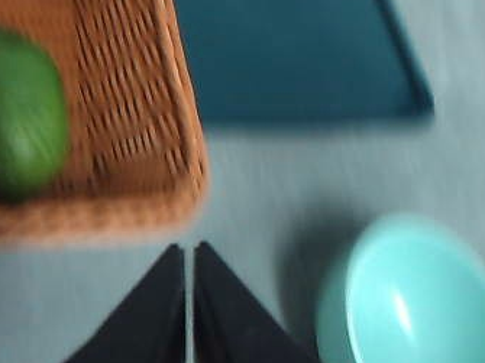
(1) Is the gripper's left side, from the camera's view, the side facing the avocado near (2, 113)?
Solution: yes
(2) If a hand at the photo's centre reaches for the avocado near (2, 113), does it go right or left?
Solution: left
(3) For a grab at the centre of this view, which way would the grab be too far relative to the wicker basket near (138, 18), right or left?
Solution: right
(4) Suppose the planner mirrors the frame horizontally. Which side, left or right, holds the teal bowl near (422, 326)?
Solution: left
(5) Someone directly behind the camera, looking where it looks, wants to face the teal bowl near (422, 326). Should they turn left or right?
Solution: right
